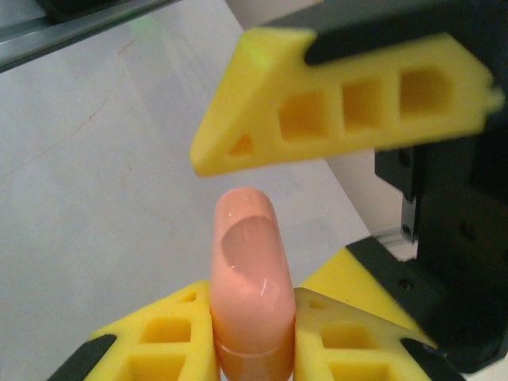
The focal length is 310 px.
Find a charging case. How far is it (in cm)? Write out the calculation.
Location: (248, 262)
Edges: (210, 284), (291, 284)
Span in pixels = 291 - 210 = 81 px
Actual span: about 1.9 cm
Distance from the camera = focal length * actual span / span in pixels = 310 * 1.9 / 81 = 7.3 cm
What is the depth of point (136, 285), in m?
0.24
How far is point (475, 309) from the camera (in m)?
0.11
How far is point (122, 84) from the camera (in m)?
0.29
